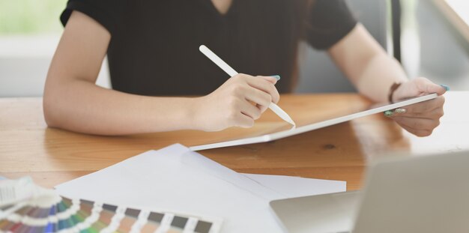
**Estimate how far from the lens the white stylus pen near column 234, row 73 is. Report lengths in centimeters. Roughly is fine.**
100

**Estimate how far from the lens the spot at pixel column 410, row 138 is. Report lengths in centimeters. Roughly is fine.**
108

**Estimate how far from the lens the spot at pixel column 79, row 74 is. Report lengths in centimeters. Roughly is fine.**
111

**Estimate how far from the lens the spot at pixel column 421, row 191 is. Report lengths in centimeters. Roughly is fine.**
73

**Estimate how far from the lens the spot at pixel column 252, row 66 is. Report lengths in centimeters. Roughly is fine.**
141

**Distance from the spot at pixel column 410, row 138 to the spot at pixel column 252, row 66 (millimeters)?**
417

